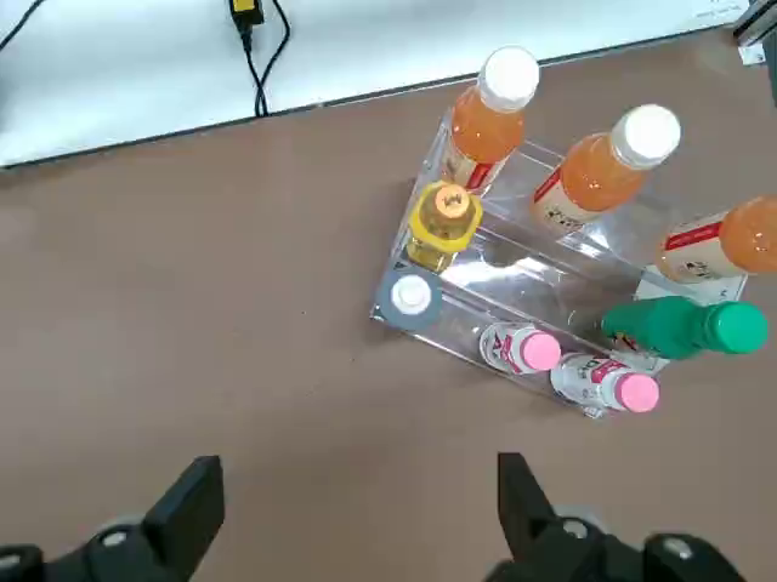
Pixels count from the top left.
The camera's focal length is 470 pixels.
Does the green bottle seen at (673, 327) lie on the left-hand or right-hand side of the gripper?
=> Right.
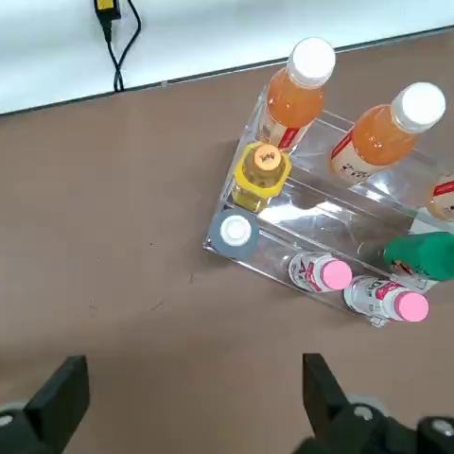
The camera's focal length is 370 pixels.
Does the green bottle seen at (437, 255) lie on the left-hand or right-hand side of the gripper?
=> Right.
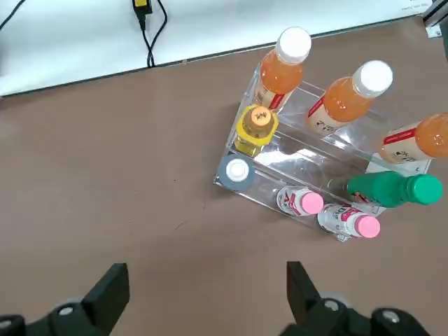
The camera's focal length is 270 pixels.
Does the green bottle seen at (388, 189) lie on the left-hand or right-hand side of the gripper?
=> Right.
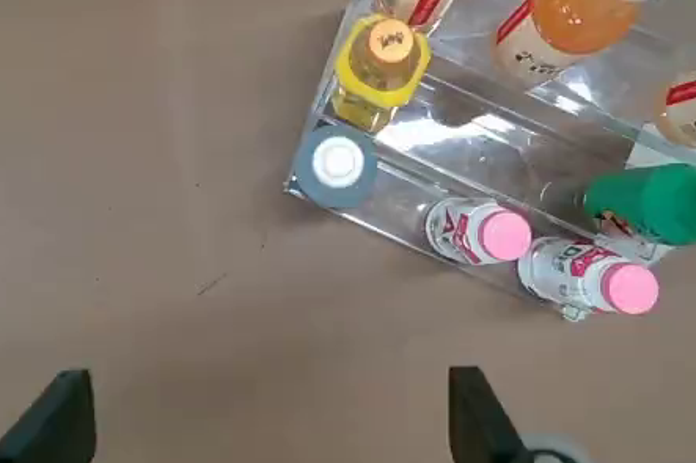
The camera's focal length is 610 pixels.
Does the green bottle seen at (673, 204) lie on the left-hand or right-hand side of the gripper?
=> Right.
